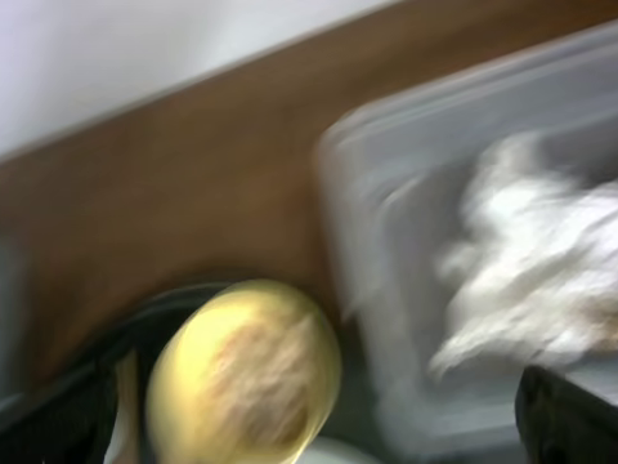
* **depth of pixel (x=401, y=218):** 32.9 centimeters.
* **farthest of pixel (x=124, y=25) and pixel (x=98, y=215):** Pixel (x=98, y=215).
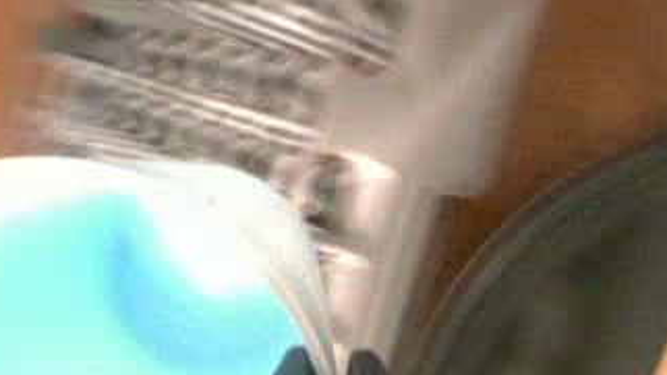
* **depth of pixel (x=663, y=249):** 25.0 centimeters.
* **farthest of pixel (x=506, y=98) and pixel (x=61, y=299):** Pixel (x=506, y=98).
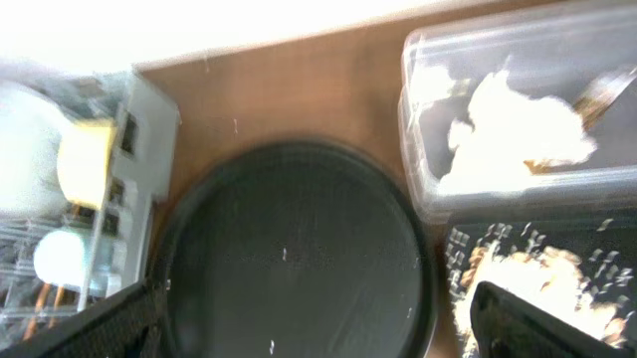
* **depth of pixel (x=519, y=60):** 41.6 centimeters.
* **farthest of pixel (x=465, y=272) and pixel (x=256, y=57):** Pixel (x=256, y=57).
